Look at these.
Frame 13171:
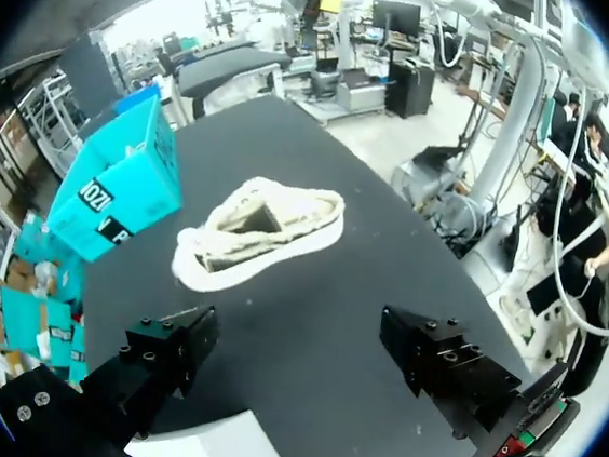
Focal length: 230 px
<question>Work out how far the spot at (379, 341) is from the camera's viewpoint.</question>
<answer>0.26 m</answer>
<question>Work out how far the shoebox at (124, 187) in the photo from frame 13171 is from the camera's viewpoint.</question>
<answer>0.30 m</answer>
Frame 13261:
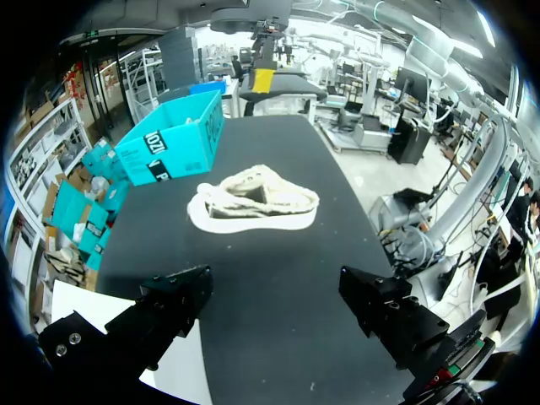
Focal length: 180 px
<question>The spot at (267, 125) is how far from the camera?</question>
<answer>0.69 m</answer>
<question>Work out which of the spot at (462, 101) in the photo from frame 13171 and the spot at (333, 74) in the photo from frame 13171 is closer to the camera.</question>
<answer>the spot at (333, 74) in the photo from frame 13171</answer>
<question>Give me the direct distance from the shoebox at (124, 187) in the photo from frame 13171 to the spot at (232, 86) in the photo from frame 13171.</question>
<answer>2.59 m</answer>
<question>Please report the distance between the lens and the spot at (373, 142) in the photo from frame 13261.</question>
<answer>1.78 m</answer>
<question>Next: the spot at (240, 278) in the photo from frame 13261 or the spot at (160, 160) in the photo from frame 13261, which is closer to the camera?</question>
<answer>the spot at (240, 278) in the photo from frame 13261</answer>
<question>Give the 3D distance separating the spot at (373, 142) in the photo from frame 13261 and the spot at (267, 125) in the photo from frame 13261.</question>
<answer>1.68 m</answer>
